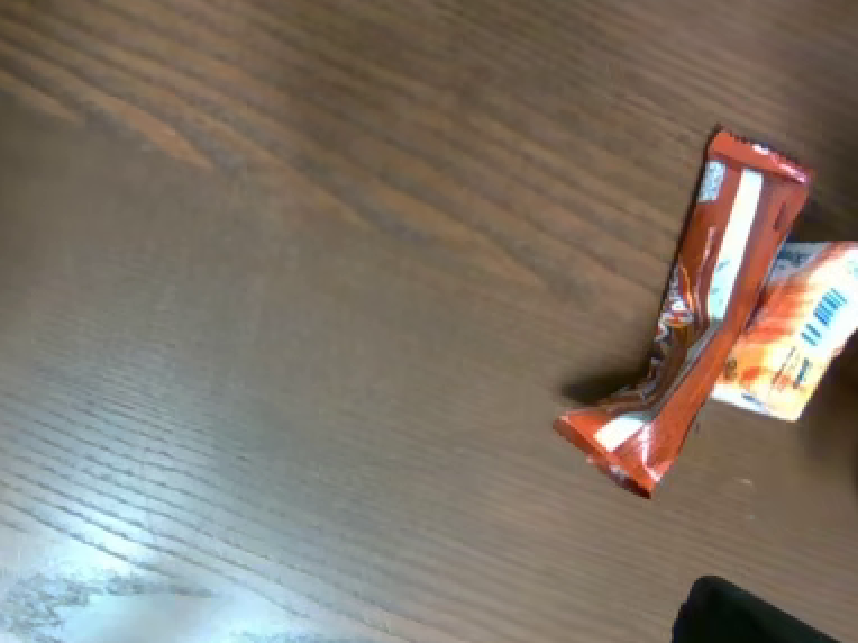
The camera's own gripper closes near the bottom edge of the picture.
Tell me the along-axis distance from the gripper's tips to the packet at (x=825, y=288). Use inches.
8.2 in

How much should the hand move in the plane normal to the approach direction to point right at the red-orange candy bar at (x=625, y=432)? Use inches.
5.1 in right / 3.7 in down

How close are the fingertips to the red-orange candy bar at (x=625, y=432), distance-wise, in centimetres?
25.4 cm

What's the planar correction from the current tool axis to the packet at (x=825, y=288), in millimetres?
205 mm right / 32 mm down

